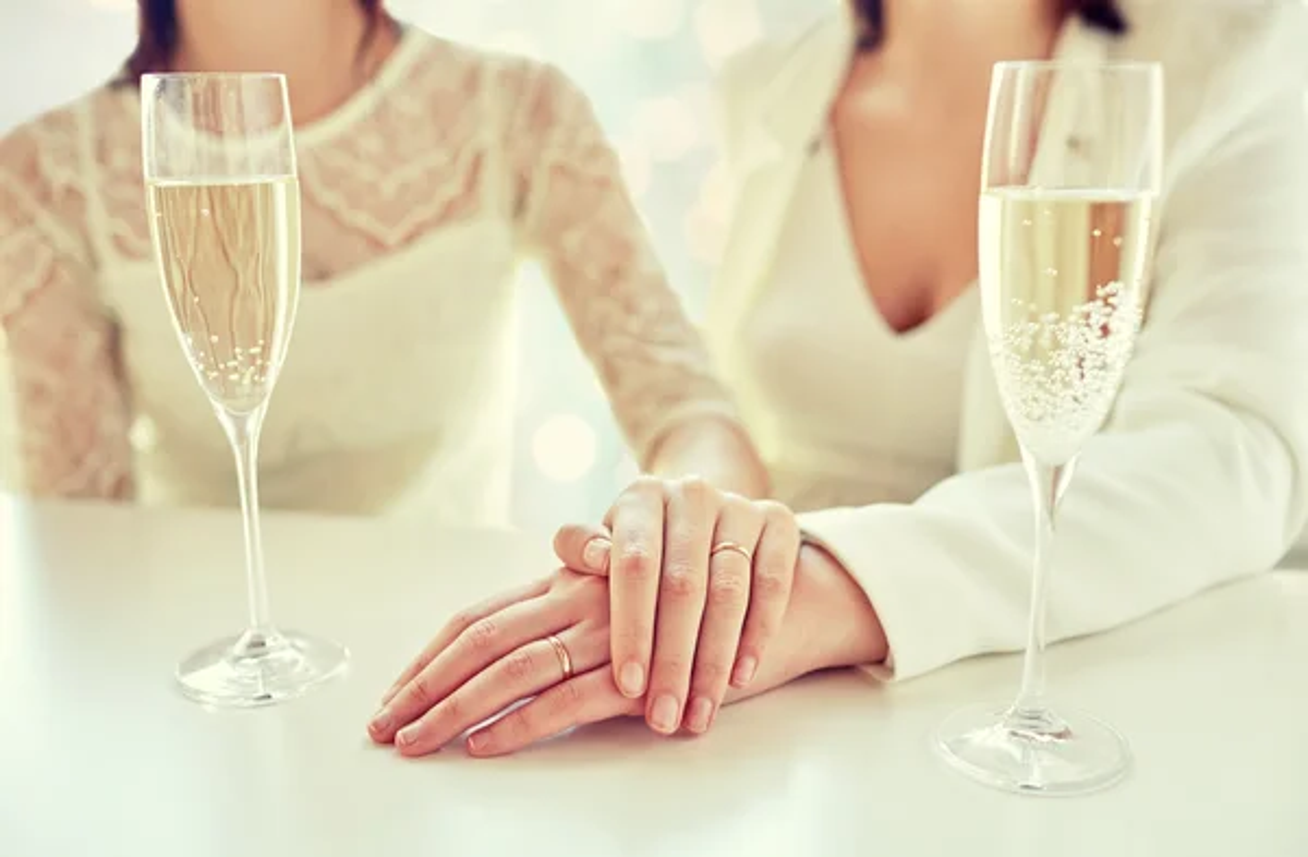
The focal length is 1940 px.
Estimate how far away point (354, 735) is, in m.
0.657
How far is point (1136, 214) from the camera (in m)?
0.596
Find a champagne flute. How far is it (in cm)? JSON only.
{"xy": [1062, 349], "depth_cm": 60.9}
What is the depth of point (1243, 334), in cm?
86.2
